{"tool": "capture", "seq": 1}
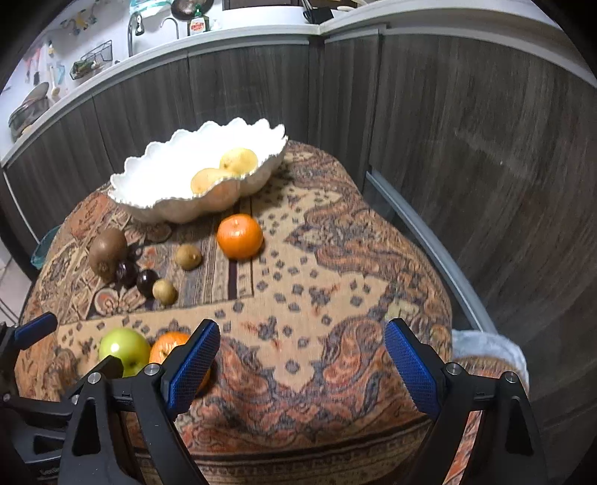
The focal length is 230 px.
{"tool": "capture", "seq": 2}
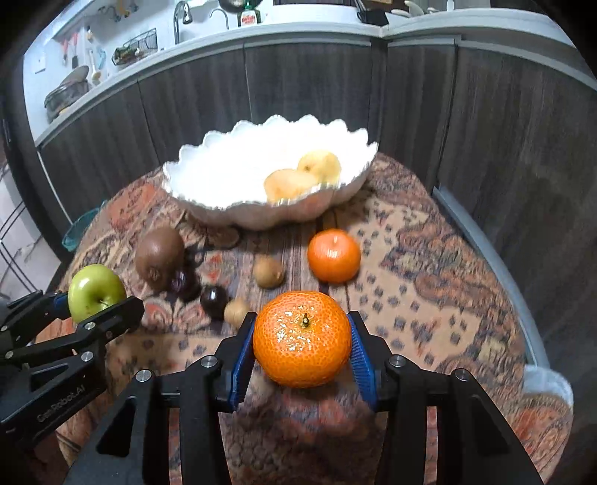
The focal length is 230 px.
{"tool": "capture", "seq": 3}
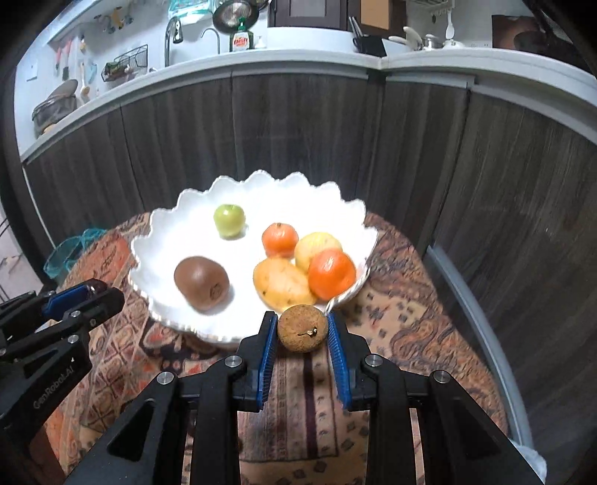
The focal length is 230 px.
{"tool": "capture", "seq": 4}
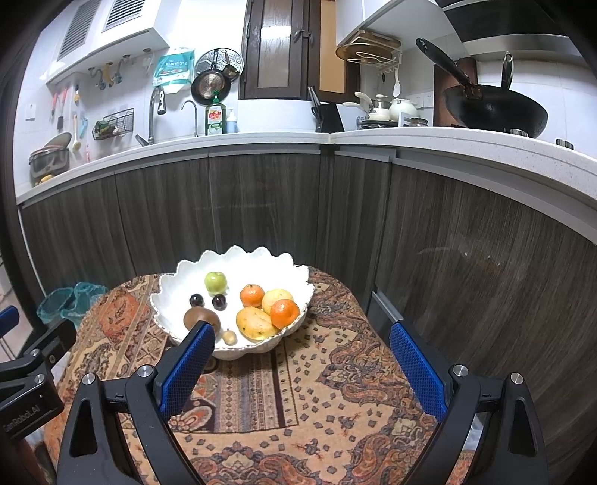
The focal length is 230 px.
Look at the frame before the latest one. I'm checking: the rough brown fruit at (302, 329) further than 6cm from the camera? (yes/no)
Yes.
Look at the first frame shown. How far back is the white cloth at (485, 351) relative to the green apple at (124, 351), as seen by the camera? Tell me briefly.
Around 3.3cm, I think.
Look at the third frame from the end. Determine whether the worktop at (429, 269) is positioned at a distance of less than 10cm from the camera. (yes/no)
No.
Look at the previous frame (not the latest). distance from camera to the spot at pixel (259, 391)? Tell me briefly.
6.3cm.
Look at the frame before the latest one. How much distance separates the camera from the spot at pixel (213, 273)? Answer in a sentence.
The camera is 21.1cm from the spot at pixel (213, 273).
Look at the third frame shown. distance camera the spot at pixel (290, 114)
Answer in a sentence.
That's 58.1cm.
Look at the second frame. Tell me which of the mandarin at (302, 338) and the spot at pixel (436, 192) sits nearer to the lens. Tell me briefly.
The mandarin at (302, 338), I think.
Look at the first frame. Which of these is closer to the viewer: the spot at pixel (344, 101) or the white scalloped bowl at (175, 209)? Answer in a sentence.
That would be the white scalloped bowl at (175, 209).
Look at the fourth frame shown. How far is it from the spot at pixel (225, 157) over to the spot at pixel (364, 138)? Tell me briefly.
Somewhere around 47.1cm.
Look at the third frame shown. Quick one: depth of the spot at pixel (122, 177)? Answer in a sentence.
The depth is 61.9cm.
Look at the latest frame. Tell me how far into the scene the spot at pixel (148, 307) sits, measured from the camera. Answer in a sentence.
It's 38.7cm away.
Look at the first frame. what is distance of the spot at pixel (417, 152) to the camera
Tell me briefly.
Somewhere near 31.5cm.
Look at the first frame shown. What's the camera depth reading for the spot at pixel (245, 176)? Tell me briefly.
Depth: 23.4cm.
